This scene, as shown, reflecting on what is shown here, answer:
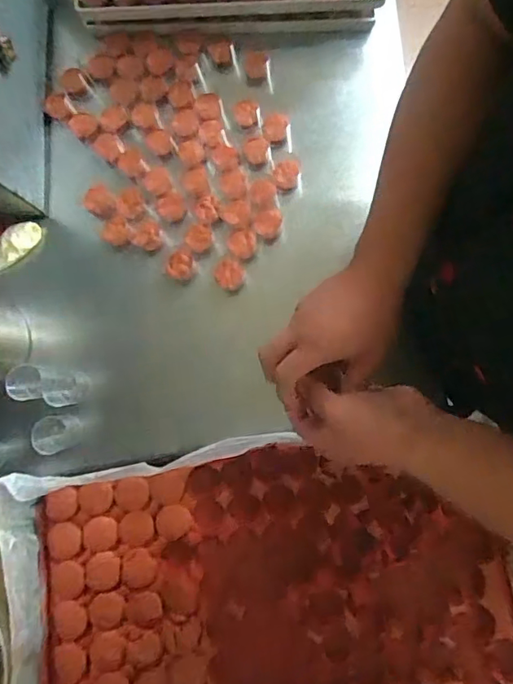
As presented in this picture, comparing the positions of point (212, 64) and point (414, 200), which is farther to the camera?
point (212, 64)

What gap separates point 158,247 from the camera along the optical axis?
2.391ft

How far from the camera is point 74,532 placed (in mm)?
697

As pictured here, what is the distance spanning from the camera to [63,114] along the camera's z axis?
0.763 metres

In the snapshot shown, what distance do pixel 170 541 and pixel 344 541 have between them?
0.709 ft

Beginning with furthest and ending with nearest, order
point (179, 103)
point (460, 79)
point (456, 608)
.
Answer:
point (179, 103) > point (456, 608) > point (460, 79)

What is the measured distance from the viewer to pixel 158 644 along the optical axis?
26.86 inches

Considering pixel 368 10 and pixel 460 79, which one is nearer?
pixel 460 79

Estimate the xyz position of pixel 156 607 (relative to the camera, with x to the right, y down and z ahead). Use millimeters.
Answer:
(-114, 312, 687)

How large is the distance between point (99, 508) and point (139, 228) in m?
0.368

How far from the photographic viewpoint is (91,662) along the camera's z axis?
2.242 feet

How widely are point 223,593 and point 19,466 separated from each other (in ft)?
1.059

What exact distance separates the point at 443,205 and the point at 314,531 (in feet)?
1.484

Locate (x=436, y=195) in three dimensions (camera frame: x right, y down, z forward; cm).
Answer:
(14.9, -12.3, 39.2)

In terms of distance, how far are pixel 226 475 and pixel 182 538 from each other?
0.092 m

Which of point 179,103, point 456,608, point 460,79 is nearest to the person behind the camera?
point 460,79

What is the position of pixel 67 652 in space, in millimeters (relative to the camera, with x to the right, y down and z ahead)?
(-216, 355, 688)

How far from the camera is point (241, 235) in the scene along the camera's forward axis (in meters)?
0.701

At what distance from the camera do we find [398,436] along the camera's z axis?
42.2cm

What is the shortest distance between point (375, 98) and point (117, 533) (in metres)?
0.708

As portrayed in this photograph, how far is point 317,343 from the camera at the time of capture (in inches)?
17.38

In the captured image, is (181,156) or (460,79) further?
(181,156)

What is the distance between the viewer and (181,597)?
2.257 ft
